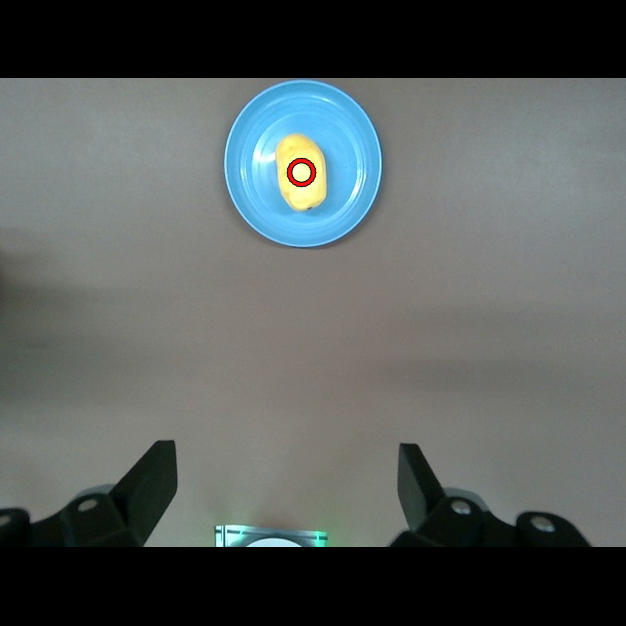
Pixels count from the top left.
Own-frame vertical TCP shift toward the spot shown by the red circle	up
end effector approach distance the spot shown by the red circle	12 inches
